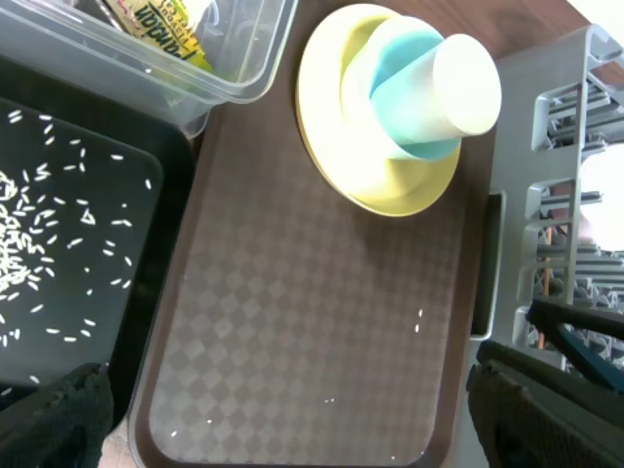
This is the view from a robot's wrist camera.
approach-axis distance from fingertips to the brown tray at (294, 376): 0.176 metres
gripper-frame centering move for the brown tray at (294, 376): 0.005 metres to the right, then 0.171 metres down
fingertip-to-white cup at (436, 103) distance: 0.264 metres
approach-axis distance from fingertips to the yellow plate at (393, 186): 0.293 metres
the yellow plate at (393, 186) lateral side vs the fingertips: right
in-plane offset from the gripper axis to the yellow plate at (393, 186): 0.094 metres to the right, then 0.057 metres down
